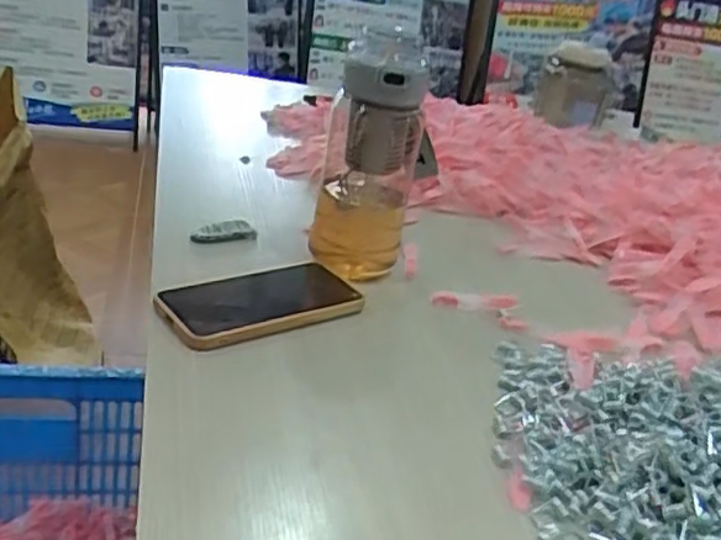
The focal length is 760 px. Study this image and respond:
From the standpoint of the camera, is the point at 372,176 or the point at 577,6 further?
the point at 577,6

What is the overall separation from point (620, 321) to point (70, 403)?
73.6 centimetres

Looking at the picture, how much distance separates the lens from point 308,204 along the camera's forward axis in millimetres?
888

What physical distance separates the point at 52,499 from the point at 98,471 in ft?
0.26

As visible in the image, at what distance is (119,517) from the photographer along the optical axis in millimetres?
1108

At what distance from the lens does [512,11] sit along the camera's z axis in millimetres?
2562

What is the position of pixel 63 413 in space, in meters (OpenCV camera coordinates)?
(-0.408, 0.198, 1.049)

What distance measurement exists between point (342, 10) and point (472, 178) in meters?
1.89

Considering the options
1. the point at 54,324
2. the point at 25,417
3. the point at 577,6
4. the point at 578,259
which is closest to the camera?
the point at 578,259

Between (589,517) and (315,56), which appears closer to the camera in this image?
(589,517)

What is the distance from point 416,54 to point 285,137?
42.3 cm

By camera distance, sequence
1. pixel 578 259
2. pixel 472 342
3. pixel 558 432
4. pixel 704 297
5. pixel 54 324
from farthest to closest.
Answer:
pixel 54 324 > pixel 578 259 > pixel 704 297 > pixel 472 342 > pixel 558 432

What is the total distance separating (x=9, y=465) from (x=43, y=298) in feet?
1.60

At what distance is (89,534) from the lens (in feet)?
3.50

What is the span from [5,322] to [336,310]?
99.4 cm

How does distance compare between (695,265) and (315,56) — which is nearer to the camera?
(695,265)

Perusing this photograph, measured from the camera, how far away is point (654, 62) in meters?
2.69

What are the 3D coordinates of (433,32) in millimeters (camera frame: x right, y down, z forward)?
(262, -848, 2726)

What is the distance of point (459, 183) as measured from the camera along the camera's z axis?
87.2cm

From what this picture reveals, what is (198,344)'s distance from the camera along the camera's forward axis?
1.782 feet

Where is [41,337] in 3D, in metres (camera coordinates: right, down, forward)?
(-0.601, 0.127, 1.437)

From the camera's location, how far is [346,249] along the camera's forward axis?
0.66 meters

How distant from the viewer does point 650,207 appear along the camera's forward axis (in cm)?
84.3
